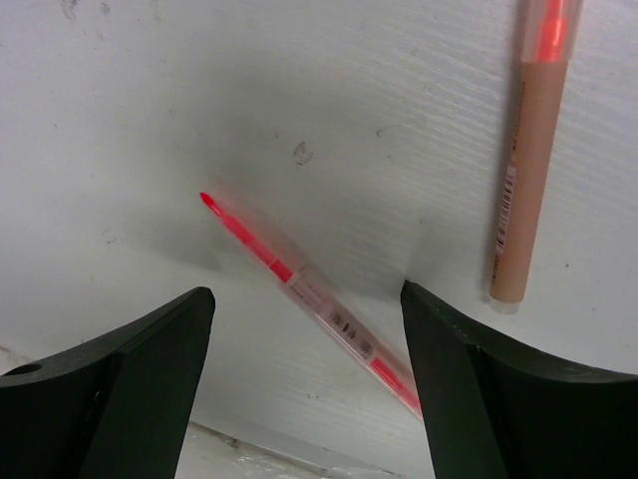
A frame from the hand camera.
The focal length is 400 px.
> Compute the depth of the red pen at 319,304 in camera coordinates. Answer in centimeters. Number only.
15.8
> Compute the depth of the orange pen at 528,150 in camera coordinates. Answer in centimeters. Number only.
11.2
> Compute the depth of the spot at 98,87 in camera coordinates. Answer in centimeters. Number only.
13.5
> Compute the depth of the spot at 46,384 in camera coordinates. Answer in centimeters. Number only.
6.1
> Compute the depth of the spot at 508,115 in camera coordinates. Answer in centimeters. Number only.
11.5
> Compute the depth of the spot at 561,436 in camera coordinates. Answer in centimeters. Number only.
5.4
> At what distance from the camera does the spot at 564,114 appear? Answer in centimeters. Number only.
11.2
